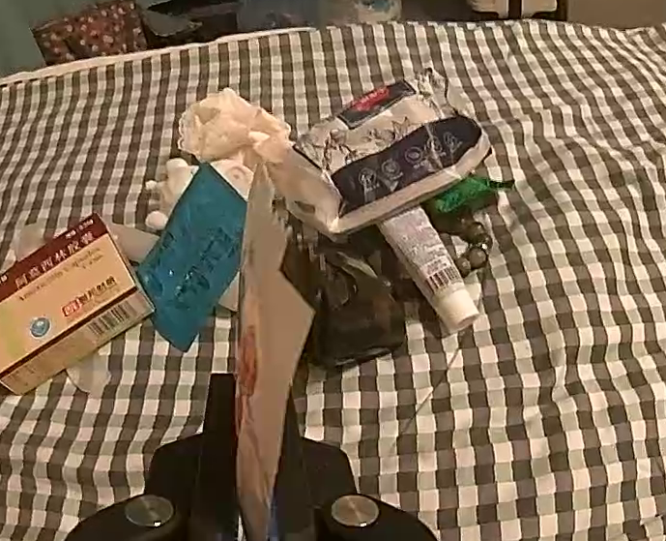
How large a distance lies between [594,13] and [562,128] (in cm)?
146.7

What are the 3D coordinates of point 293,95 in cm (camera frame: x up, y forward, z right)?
(13.9, 46.2, -3.0)

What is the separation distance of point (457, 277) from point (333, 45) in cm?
26.9

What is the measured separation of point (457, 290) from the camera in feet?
1.007

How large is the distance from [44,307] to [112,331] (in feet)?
0.141

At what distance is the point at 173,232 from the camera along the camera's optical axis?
1.119 ft

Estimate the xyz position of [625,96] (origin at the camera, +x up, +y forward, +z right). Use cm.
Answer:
(13.1, 41.6, 23.5)

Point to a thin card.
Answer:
(267,345)

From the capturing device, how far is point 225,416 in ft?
0.343

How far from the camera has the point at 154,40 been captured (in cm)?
167.7

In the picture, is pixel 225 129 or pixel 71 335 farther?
pixel 225 129

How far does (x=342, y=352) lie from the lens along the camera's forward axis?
0.299 m

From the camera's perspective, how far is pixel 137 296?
1.064 feet

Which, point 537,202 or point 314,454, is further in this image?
point 537,202

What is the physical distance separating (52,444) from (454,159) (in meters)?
0.276

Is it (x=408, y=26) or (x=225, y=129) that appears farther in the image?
(x=408, y=26)

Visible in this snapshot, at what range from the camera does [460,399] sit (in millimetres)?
286

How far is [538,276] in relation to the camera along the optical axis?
0.318 m
